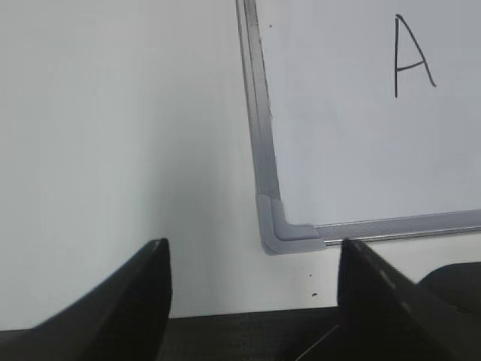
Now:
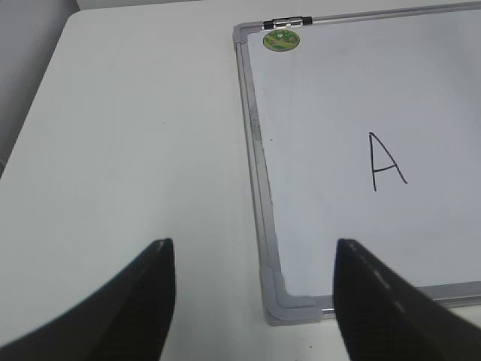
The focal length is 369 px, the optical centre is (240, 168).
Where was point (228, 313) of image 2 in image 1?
[222, 243]
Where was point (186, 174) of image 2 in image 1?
[165, 76]
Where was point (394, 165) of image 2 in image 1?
[423, 62]
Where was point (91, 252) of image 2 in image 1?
[62, 175]
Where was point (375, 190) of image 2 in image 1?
[395, 96]
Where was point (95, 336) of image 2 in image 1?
on the gripper
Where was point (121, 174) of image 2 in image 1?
[84, 76]
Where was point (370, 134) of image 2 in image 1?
[397, 17]
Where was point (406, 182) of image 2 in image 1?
[435, 84]
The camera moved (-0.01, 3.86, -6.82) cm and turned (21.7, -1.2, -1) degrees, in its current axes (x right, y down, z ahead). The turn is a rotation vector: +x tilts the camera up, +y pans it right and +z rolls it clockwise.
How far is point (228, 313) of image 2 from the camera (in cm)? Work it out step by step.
In image 1: (222, 243)
Lens distortion: small
Corrected for the turn = (222, 243) rotated by (-21.7, 1.2, 1) degrees = (225, 409)
Parallax in y = 409 - 313 = 96 px
Pixels from centre = 409 - 168 = 241 px
Depth = (focal length * move down - pixels from centre * move ahead) / parallax = (369 * 3.86 - 241 * (-6.82)) / 96 = (1424.34 - (-1643.62)) / 96 = 3067.96 / 96 = 32.0 cm
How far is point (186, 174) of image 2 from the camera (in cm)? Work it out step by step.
In image 1: (165, 76)
Lens distortion: small
Corrected for the turn = (165, 76) rotated by (-21.7, 1.2, 1) degrees = (175, 217)
Parallax in y = 217 - 174 = 43 px
Pixels from centre = 217 - 168 = 49 px
Depth = (focal length * move down - pixels from centre * move ahead) / parallax = (369 * 3.86 - 49 * (-6.82)) / 43 = (1424.34 - (-334.18)) / 43 = 1758.52 / 43 = 40.9 cm
